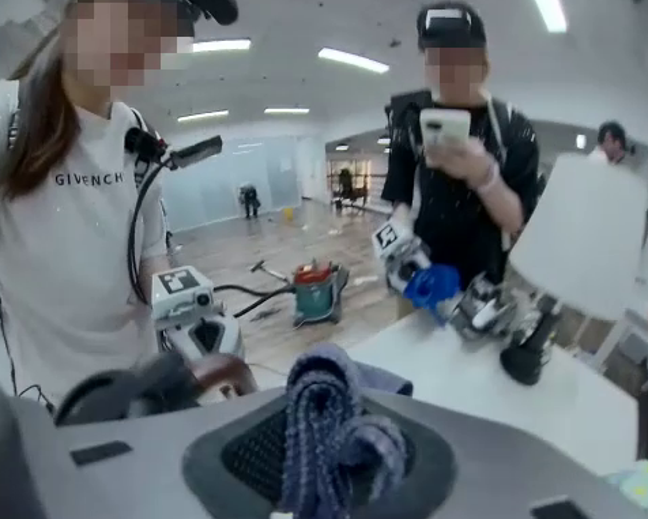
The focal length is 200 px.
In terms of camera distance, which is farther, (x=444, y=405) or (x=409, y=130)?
(x=409, y=130)

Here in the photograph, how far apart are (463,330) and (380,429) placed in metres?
0.466

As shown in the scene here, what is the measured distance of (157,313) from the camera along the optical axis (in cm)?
21.7

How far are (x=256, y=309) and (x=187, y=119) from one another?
15.098ft

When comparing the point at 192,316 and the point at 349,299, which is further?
the point at 349,299

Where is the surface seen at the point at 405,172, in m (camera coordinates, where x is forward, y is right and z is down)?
(0.595, 0.248, -0.272)

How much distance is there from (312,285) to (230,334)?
50.74 inches

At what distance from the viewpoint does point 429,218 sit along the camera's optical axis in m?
0.555

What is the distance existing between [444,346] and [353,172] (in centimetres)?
494.7

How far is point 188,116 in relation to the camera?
3.534 metres

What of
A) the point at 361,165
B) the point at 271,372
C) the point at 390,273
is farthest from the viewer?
the point at 361,165

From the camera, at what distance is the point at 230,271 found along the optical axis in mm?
2422

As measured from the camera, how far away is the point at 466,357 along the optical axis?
0.342 meters

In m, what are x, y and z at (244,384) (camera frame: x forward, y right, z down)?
(0.145, -0.067, 0.104)

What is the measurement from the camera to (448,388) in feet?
0.939

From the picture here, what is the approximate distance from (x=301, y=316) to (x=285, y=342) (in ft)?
0.906

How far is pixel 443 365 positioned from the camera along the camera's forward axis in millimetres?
332

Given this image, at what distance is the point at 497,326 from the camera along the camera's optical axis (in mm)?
348

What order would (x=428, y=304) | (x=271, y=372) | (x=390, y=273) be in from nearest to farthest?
(x=428, y=304) < (x=390, y=273) < (x=271, y=372)

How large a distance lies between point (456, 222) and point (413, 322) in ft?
0.970

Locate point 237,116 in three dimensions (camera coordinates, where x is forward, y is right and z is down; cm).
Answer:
(394.9, -187.9, -322.1)

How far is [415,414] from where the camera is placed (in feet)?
0.192
